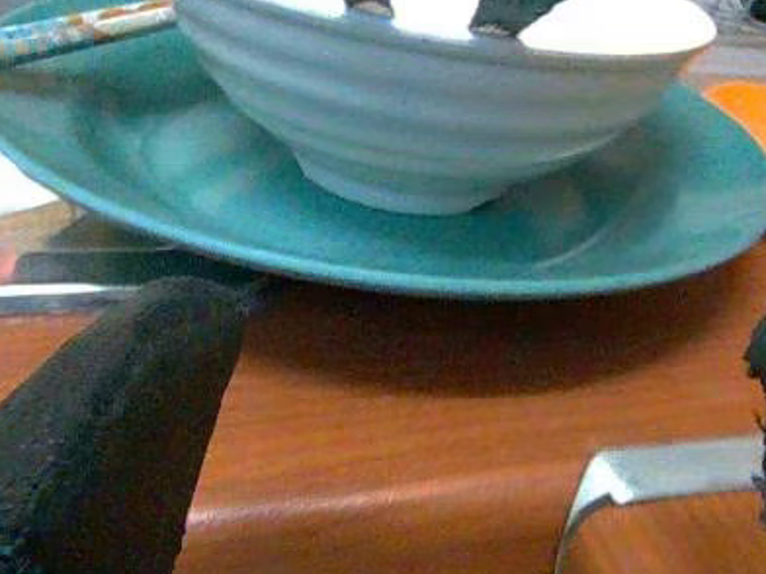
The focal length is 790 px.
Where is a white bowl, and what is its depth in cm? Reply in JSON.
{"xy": [409, 114], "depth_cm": 17.2}
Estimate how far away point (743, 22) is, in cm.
46.3
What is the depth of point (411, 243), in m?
0.210
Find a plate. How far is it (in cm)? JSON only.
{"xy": [122, 125], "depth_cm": 22.7}
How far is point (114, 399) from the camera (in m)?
0.069
